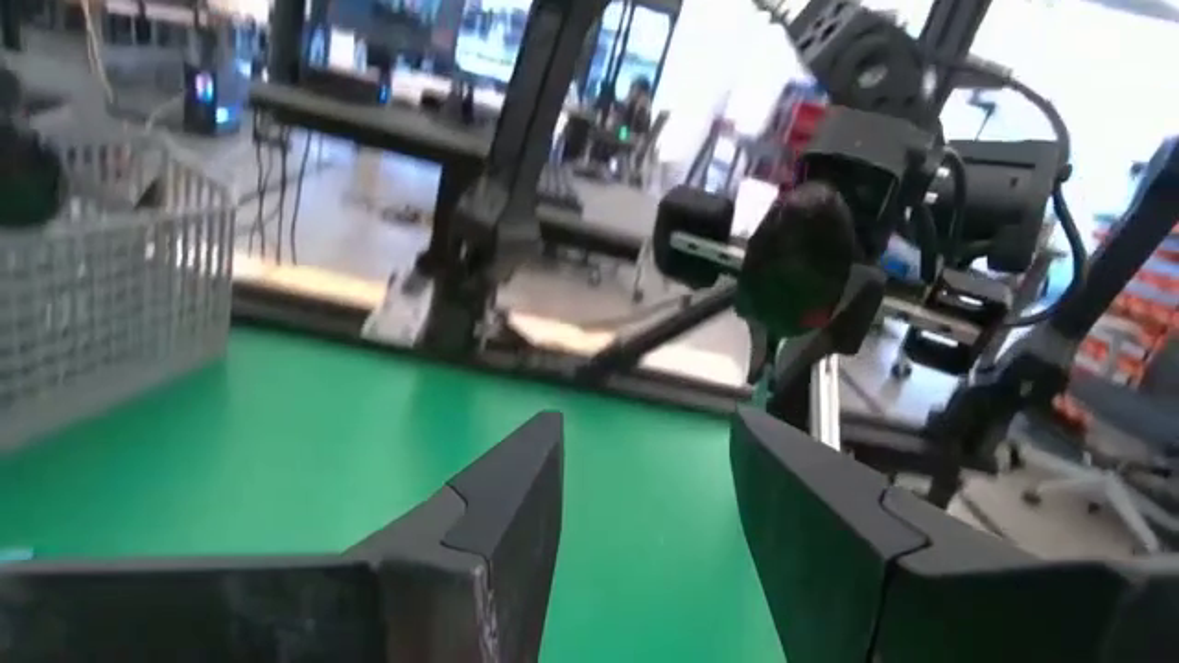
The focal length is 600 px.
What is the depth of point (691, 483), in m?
0.511
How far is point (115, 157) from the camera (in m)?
0.435
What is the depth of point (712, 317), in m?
0.575
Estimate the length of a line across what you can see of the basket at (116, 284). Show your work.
Physical size ≈ 19.2 cm
Opposite edges: (116, 142), (116, 402)
Size in pixels = 402 - 142 = 260 px
